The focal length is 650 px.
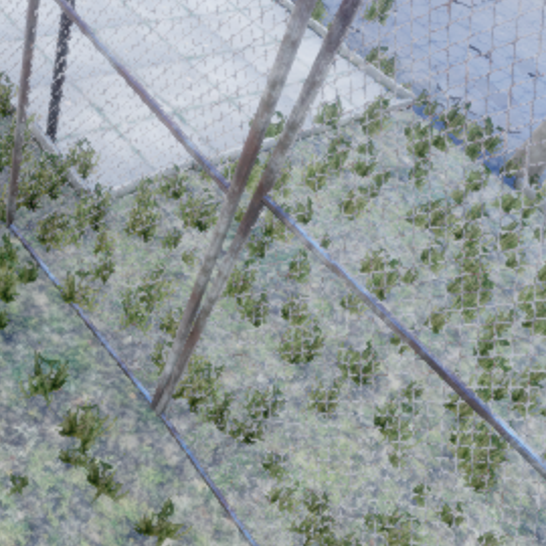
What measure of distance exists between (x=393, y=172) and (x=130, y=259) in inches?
174

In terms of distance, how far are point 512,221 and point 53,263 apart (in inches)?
255

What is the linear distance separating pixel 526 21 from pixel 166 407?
45.2ft

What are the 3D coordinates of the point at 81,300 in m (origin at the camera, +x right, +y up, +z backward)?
(-1.78, -0.27, -5.75)

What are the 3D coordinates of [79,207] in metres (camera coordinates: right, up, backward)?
(-1.98, 0.64, -6.41)

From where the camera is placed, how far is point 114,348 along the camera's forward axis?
5532 millimetres

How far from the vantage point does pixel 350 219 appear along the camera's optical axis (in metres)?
8.31

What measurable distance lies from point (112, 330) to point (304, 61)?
6645 millimetres

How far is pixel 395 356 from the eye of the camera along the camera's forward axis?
6966 mm

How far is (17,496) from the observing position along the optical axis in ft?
14.4

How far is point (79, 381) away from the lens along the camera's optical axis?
5279mm

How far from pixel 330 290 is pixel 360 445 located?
6.33 feet

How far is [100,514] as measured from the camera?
455 centimetres

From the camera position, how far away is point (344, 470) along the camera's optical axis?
225 inches

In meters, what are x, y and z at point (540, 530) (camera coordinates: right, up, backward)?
(2.35, -2.36, -6.10)

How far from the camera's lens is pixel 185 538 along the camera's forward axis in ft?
15.4

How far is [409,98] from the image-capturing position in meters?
10.9

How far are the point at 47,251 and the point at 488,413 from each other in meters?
4.36

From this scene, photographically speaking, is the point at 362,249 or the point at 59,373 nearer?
the point at 59,373
